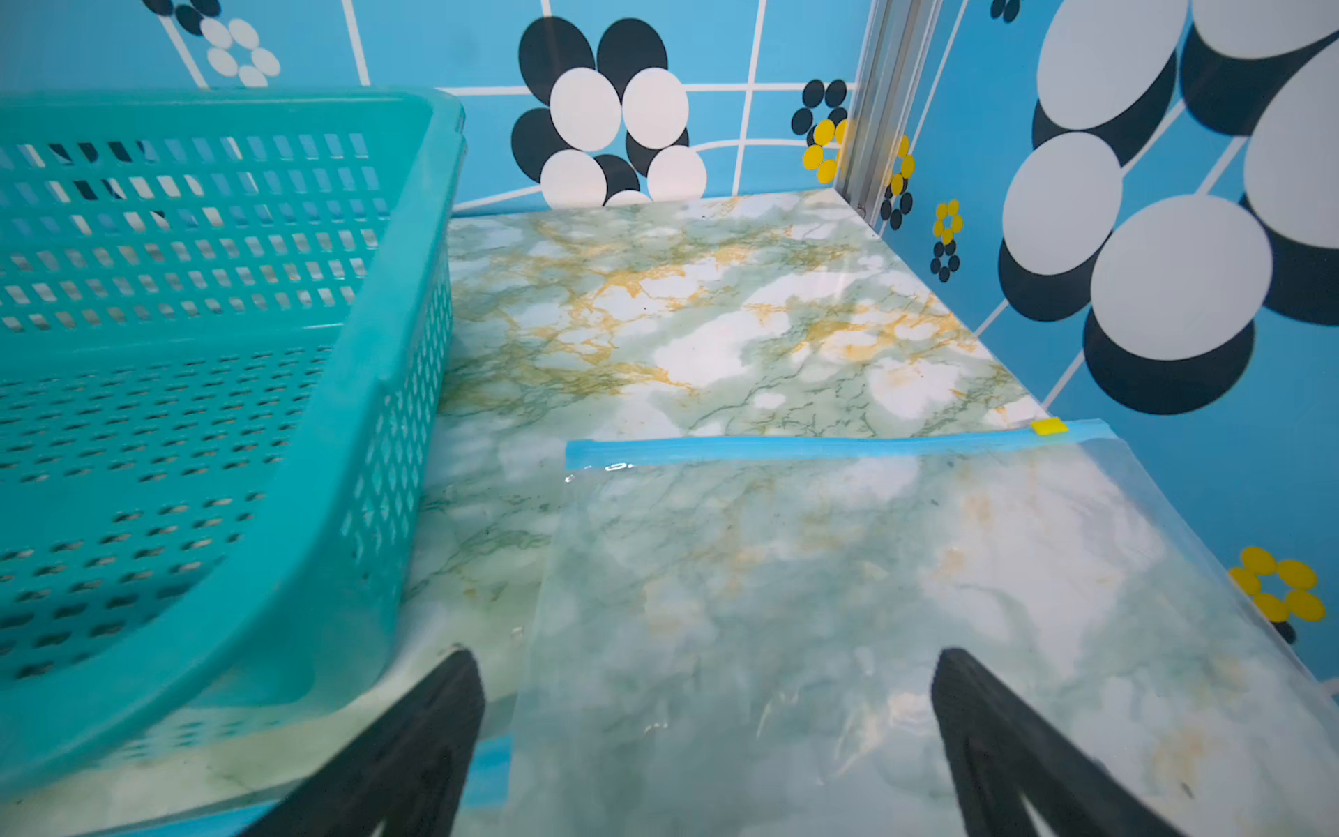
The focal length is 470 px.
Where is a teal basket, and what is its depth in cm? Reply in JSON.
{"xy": [225, 291], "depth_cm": 24.6}
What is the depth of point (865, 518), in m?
0.21
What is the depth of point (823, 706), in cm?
15.8
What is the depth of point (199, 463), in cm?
20.5
